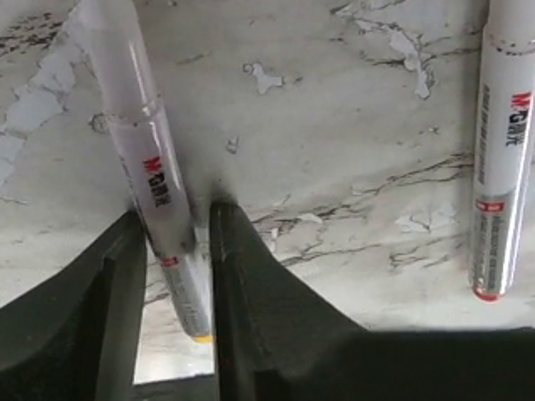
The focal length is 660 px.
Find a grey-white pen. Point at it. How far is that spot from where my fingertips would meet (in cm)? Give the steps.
Where the fingertips would meet: pixel (175, 218), depth ~ 14.9 cm
Grey-white pen: pixel (128, 78), depth ~ 10.2 cm
Forward = object depth - fingertip depth = 10.2 - 14.9 = -4.7 cm
Right of the fingertips ~ -0.5 cm
Down from the fingertips ~ -2.7 cm
Distance = sqrt(forward**2 + right**2 + down**2) = sqrt((-4.7)**2 + (-0.5)**2 + (-2.7)**2) = 5.4 cm
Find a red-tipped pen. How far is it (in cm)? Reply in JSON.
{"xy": [510, 94], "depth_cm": 10.6}
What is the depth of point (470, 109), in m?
0.124
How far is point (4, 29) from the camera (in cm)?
10.1
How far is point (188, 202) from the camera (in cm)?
14.3
